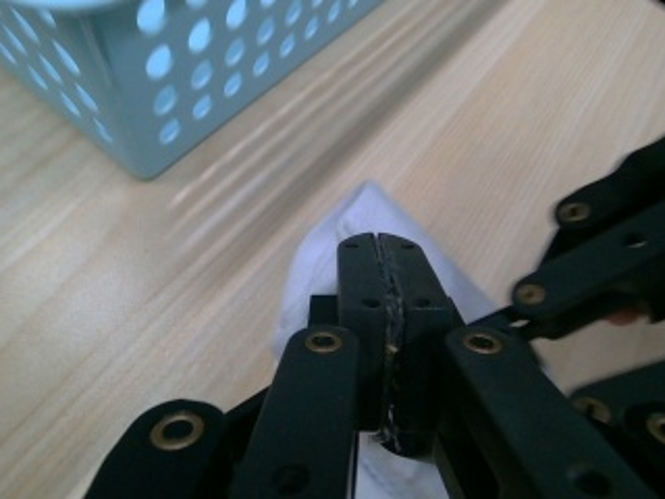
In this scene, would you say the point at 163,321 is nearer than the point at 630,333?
Yes

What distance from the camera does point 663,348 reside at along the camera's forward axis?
7.11 inches

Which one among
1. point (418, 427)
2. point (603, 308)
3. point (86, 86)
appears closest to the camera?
point (418, 427)

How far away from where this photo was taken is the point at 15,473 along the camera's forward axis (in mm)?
124

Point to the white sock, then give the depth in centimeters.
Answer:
[354,215], 17.4 centimeters

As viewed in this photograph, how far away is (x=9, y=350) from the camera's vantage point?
135mm

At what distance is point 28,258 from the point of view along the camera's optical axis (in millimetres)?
146

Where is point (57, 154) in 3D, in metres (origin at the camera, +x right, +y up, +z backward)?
(-0.099, 0.034, -0.162)

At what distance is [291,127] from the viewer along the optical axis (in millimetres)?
187

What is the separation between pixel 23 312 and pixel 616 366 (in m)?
0.210

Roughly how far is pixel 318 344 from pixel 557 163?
19.3 cm

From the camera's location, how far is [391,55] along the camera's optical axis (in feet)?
0.708

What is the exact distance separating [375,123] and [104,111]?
0.357ft

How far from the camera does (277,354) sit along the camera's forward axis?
149 millimetres

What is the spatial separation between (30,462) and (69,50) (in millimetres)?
111

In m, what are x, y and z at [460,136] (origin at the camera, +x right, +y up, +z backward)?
(0.058, 0.052, -0.204)

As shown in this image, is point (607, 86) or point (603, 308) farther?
point (607, 86)

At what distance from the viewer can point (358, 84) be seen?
0.669ft
